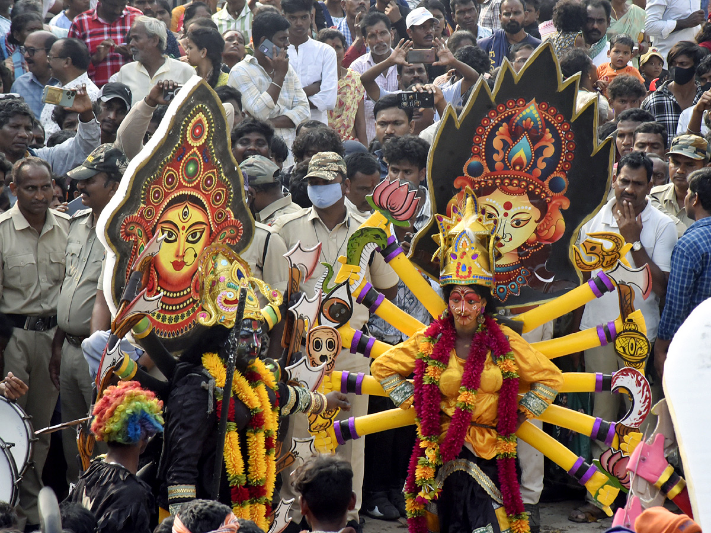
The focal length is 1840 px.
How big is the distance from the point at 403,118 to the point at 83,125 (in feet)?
10.5

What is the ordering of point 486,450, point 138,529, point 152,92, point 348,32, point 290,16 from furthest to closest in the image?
point 348,32 > point 290,16 > point 152,92 > point 486,450 > point 138,529

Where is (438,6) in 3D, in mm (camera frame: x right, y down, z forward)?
(1000, -3127, 22047)

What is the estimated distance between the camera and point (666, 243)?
13.3m

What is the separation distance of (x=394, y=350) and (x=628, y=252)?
3579mm

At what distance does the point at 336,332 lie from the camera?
1024 centimetres

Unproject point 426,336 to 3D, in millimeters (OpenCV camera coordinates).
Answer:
(397, 387, 10195)

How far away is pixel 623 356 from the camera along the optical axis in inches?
399

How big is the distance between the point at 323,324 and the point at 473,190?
3.78ft

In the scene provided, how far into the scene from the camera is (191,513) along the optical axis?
22.4ft

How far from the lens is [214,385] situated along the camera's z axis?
9.08m

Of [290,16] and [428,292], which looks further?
[290,16]

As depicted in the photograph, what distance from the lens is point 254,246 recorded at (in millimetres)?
12320

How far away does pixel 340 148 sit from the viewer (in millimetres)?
14453

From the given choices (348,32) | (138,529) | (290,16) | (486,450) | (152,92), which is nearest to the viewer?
(138,529)

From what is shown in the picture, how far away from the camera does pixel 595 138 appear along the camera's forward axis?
10367 mm

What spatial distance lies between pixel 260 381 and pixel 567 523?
4.70 metres

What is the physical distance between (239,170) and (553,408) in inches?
85.8

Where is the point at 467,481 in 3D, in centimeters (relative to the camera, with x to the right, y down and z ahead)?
(61, 117, 1001)

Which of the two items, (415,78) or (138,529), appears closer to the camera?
(138,529)

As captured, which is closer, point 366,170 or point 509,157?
point 509,157

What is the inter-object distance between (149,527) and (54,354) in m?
4.36

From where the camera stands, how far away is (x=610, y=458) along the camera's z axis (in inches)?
380
